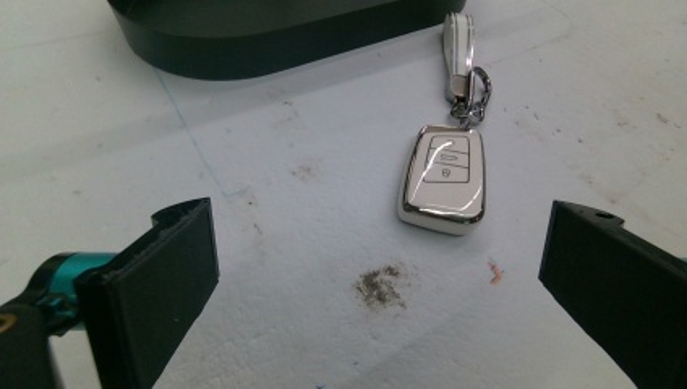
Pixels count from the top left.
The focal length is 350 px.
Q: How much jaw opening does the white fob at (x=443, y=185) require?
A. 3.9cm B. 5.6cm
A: A
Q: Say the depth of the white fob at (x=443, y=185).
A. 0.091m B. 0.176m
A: B
